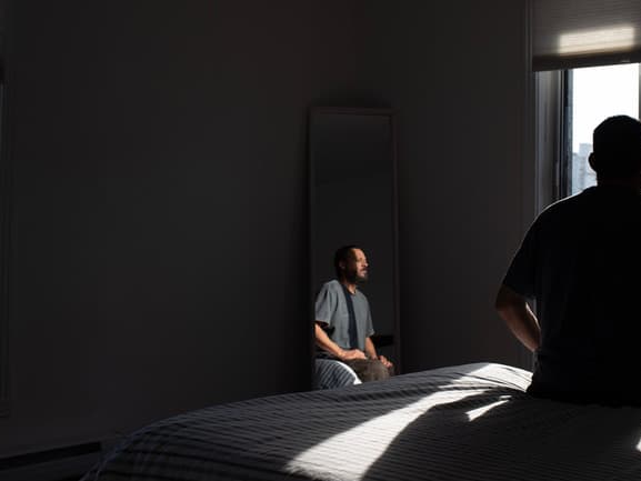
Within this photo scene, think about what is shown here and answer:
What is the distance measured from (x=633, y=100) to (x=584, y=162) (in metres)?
0.37

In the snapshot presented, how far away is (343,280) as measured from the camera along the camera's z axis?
4617mm

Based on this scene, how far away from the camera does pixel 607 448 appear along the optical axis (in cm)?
154

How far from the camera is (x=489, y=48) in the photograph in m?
4.51

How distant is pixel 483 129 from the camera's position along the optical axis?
14.8 feet

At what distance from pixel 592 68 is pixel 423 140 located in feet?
2.98

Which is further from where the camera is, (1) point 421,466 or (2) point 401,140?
(2) point 401,140

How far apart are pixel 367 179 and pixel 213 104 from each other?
878mm

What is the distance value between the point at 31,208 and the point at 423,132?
202 cm

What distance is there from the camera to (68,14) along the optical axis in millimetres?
3748

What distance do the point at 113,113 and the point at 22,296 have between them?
84cm

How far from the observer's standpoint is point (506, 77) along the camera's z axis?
445 centimetres

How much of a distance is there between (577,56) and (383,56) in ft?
3.55

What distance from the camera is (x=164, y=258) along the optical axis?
13.5 feet

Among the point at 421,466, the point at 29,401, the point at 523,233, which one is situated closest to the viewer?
the point at 421,466

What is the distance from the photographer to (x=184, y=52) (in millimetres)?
4182

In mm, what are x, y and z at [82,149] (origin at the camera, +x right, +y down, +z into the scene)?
(-954, -366, 3804)

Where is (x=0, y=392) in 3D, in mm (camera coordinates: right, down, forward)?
(-1192, 568, 3546)

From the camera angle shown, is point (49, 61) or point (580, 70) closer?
point (49, 61)

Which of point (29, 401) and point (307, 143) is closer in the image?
point (29, 401)

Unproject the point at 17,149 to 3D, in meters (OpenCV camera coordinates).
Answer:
(-1.15, -0.35, 3.60)

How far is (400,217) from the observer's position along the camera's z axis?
4.83 metres

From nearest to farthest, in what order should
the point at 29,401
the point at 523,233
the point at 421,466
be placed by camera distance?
1. the point at 421,466
2. the point at 29,401
3. the point at 523,233
